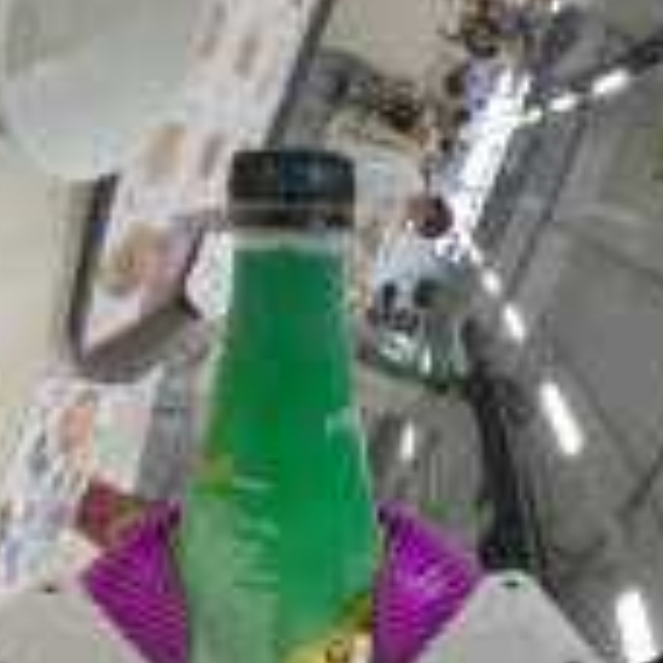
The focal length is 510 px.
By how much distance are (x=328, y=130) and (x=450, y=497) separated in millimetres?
5671

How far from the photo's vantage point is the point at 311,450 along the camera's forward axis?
0.306ft

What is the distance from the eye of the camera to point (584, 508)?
12.681ft

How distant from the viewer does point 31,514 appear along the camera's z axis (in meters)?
0.33

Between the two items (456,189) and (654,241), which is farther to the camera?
(456,189)

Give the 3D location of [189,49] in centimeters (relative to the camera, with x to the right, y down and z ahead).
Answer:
(-4.6, -9.4, 14.6)

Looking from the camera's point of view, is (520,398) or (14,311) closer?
(14,311)

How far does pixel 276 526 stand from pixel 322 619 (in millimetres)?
24

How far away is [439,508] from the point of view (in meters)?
6.67

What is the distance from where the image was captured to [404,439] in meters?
7.93

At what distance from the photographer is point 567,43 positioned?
6.11 meters

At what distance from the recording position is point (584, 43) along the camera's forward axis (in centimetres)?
582.7

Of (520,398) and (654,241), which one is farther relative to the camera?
(520,398)

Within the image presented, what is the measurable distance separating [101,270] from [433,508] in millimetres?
7060

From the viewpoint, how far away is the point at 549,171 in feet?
21.84

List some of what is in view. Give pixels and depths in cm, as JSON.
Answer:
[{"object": "green plastic bottle", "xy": [287, 450], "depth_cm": 9.2}]

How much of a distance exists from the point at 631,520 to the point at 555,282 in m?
3.61

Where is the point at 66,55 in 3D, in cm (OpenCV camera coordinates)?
(-8.9, -9.5, 13.8)
